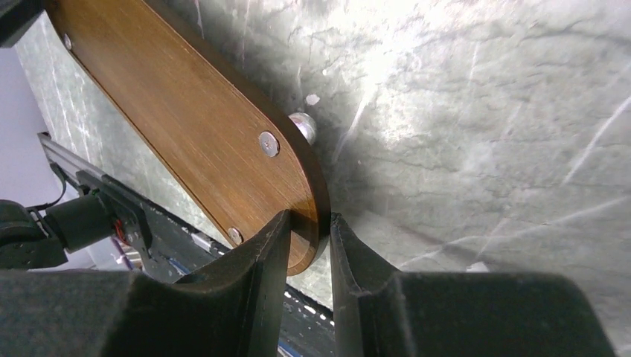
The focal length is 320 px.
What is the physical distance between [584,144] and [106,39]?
261mm

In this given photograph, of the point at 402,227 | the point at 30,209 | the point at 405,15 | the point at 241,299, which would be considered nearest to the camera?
the point at 241,299

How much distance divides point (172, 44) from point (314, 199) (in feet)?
0.353

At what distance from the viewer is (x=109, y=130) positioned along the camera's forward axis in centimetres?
35.3

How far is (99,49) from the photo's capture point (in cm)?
22.4

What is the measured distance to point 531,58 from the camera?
0.319 feet

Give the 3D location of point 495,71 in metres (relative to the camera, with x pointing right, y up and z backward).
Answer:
(0.057, 0.035, -0.105)

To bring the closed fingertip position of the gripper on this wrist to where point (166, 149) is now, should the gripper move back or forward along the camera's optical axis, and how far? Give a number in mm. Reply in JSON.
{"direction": "forward", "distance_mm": 71}

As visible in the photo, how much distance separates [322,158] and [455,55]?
79mm

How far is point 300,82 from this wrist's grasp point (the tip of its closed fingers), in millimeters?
66

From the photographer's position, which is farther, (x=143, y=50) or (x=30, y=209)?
(x=30, y=209)

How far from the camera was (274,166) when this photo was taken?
144 mm

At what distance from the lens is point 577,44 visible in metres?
0.090

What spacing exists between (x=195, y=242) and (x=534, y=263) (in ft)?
0.918

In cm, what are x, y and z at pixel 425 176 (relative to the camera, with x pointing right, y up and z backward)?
(4.3, 0.0, -13.4)

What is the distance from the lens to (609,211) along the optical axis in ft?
0.323

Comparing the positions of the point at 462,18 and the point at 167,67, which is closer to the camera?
the point at 462,18

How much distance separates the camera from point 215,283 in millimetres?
67

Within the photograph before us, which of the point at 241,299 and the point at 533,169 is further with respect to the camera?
the point at 533,169

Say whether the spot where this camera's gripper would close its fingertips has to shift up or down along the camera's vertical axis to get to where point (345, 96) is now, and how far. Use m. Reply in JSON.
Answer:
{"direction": "up", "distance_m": 0.055}

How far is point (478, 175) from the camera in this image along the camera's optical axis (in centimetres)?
12.0

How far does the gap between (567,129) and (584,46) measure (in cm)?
2.4

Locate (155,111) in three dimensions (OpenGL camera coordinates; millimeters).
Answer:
(-107, 42, -208)

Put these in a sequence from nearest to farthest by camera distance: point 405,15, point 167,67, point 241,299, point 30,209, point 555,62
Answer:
point 241,299 → point 555,62 → point 405,15 → point 167,67 → point 30,209

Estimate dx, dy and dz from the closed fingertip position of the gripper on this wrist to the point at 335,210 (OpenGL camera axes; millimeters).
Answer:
(14, 1, -24)

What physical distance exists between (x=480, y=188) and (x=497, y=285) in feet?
0.322

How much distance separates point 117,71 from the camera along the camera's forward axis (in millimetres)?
220
